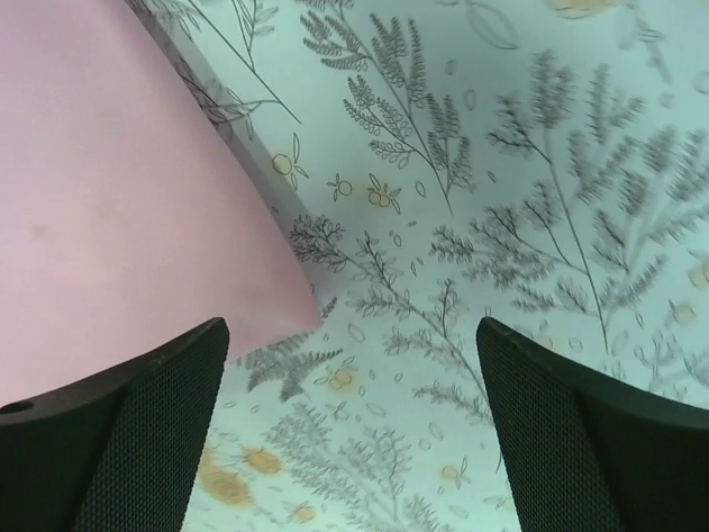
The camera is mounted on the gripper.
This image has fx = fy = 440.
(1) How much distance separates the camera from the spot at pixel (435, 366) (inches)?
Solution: 8.1in
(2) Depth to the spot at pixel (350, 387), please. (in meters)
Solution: 0.220m
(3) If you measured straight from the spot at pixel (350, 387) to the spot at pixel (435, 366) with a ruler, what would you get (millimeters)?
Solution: 45mm
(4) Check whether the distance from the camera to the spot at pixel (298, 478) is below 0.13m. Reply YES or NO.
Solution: NO
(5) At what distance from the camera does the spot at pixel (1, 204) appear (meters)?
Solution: 0.198m
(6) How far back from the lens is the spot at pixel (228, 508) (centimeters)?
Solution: 27.9cm
